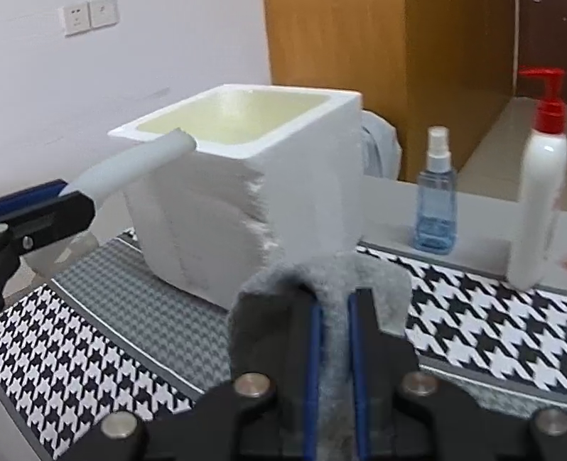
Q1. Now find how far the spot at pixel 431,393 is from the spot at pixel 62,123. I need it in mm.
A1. Approximately 1224 millimeters

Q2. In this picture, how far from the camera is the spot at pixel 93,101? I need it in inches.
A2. Approximately 44.4 inches

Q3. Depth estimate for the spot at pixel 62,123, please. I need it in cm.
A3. Approximately 106.8 centimeters

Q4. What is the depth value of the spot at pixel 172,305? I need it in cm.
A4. Approximately 41.4 centimeters

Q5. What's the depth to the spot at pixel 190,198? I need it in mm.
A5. Approximately 340 millimeters

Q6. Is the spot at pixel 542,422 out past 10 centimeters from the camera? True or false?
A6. False

